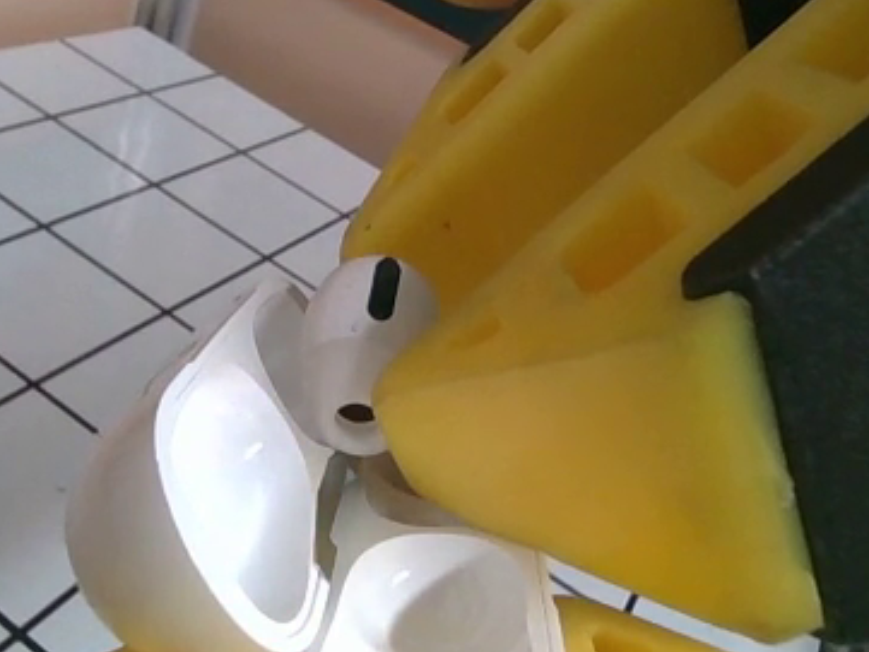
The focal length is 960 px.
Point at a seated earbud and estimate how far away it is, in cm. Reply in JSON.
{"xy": [371, 306], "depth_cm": 9.7}
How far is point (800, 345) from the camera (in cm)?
6.2
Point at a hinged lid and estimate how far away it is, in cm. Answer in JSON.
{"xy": [191, 525], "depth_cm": 6.4}
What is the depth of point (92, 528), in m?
0.066
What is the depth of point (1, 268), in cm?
53.1
